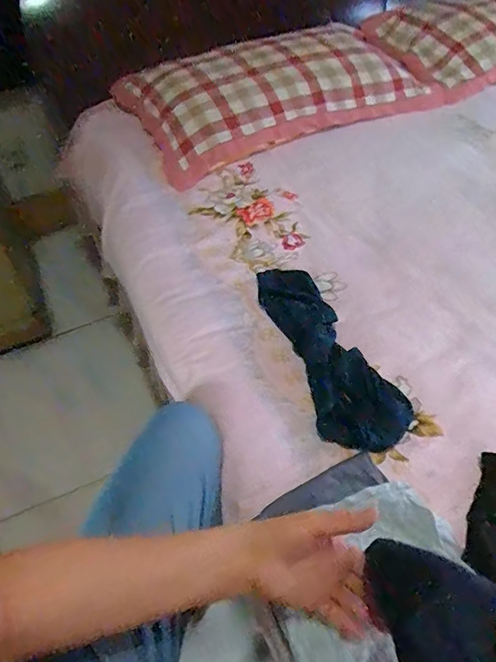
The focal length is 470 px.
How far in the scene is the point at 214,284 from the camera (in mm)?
868

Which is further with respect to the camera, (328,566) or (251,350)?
(251,350)

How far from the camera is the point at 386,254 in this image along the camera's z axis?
34.26 inches

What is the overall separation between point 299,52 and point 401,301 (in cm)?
72.9

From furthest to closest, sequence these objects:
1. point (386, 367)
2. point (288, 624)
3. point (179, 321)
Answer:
point (179, 321), point (386, 367), point (288, 624)

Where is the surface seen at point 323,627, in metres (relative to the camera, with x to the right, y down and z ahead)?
(0.081, 0.319, 0.506)

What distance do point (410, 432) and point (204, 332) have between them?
0.364 metres

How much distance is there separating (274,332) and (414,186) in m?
0.480

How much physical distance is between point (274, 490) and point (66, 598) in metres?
0.298

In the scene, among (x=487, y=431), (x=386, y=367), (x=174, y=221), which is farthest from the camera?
(x=174, y=221)

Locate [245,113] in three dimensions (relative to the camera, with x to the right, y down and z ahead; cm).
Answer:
(-0.5, -47.5, 103.0)

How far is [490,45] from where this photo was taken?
126.9 centimetres

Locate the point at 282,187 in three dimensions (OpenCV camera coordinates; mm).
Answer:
(74, -305, 1000)

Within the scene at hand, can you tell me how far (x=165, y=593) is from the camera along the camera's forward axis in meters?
0.416

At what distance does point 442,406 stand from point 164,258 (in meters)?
0.562

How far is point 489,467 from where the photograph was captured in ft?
2.015

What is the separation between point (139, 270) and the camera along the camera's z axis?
3.015 feet

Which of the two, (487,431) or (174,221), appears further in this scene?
(174,221)

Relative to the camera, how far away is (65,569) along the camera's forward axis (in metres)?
0.393

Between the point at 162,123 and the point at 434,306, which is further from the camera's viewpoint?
the point at 162,123

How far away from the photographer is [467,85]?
1268mm

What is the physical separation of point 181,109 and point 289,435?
0.743 metres

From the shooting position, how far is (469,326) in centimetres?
76.8
